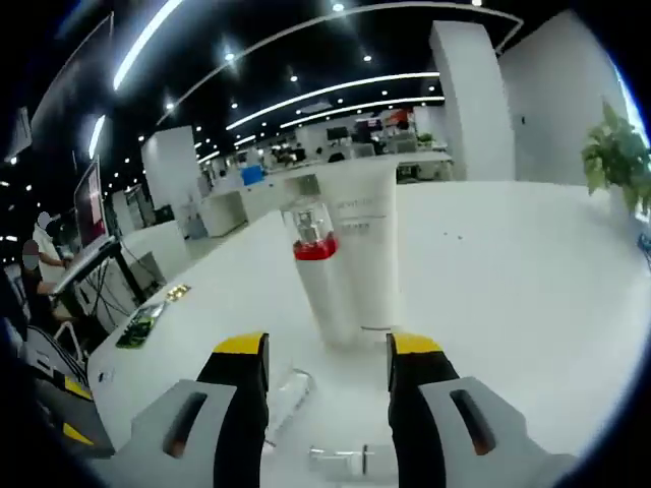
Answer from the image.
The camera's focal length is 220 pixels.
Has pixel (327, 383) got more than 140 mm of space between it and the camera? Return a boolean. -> true
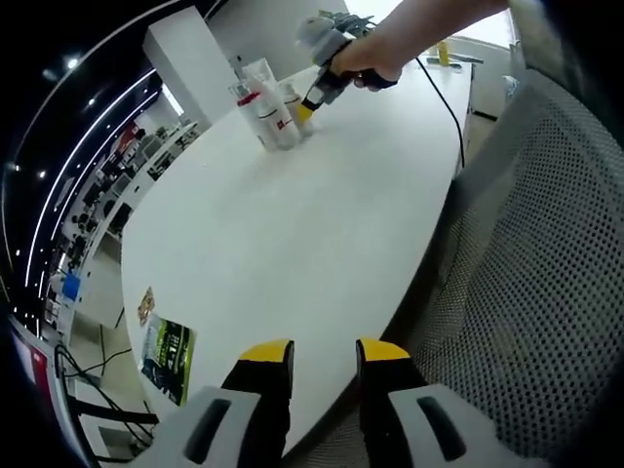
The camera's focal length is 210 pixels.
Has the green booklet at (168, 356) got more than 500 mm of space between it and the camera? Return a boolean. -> false
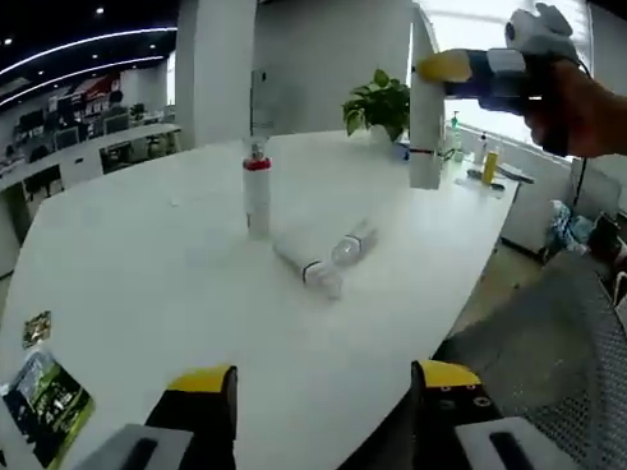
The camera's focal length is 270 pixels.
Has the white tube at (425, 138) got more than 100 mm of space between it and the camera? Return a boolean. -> true
